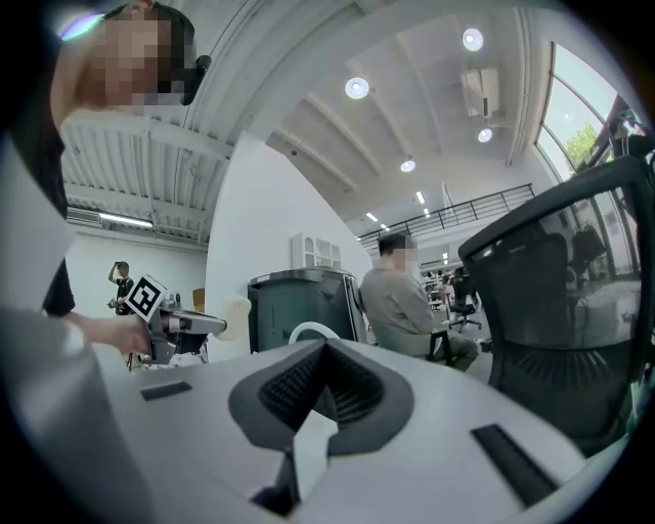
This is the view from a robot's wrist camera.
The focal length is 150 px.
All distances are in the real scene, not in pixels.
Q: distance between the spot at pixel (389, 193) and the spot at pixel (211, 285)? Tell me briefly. Approximately 20.9 feet.
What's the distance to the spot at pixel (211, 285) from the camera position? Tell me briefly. Maybe 2.4 feet.
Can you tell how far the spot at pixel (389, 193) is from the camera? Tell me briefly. Approximately 18.3 feet.
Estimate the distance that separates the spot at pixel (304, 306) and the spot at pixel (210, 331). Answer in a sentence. It's about 1.7 feet.
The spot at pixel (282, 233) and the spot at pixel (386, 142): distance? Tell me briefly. Close to 17.1 feet.
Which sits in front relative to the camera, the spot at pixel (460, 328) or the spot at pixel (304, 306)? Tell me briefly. The spot at pixel (304, 306), I think.
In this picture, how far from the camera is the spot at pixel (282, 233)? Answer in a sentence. That's 7.0 feet.
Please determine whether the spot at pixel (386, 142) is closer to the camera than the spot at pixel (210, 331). nope
